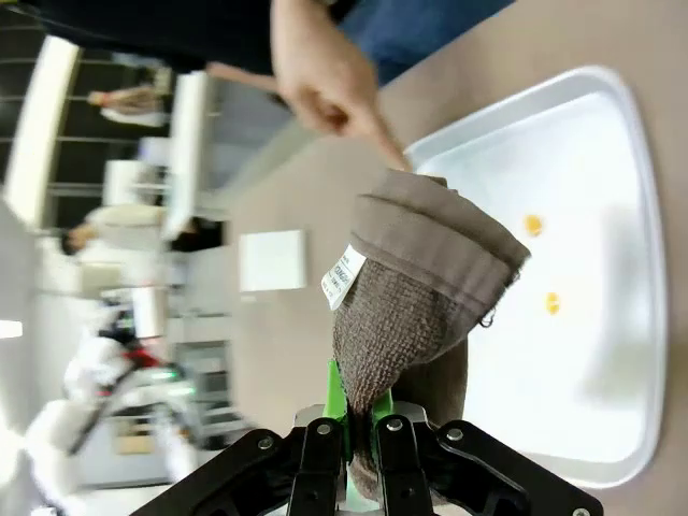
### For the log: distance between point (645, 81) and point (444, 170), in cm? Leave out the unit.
24.9

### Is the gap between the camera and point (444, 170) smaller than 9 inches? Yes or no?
No

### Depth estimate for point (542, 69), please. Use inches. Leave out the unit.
12.5

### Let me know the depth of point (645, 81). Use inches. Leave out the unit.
9.1

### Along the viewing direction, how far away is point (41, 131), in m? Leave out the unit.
3.831

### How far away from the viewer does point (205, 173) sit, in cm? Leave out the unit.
182.9

